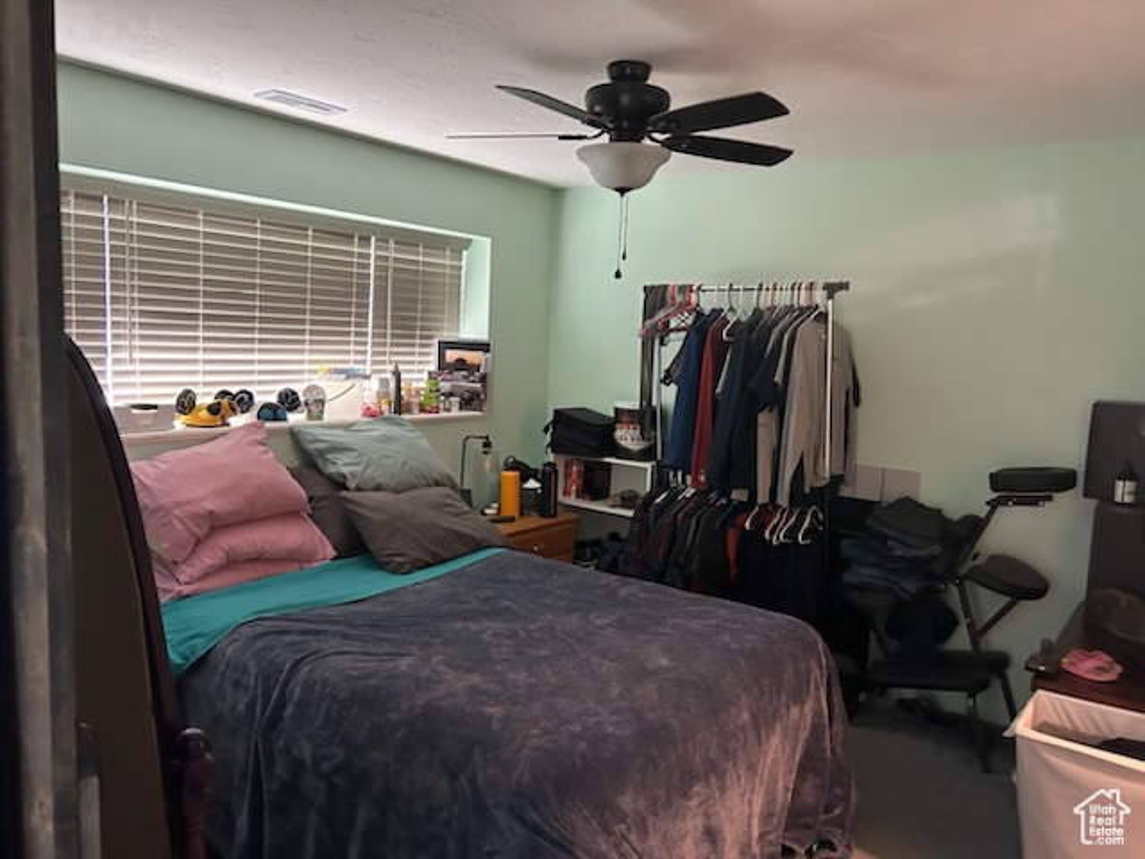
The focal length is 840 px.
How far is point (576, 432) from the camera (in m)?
4.422
